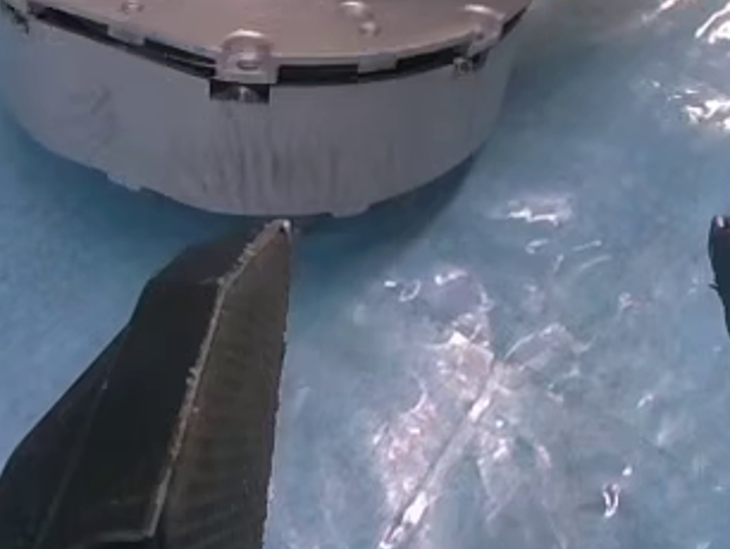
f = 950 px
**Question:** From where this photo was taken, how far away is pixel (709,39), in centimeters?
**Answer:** about 21.5 cm

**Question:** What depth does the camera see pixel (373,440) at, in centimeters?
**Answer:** about 15.2 cm

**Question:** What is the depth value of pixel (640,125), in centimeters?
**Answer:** about 19.6 cm

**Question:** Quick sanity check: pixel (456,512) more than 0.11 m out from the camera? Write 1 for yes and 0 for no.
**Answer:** 1

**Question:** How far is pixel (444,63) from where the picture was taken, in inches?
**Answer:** about 4.9 in

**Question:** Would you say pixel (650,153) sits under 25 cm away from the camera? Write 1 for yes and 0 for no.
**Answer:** 1

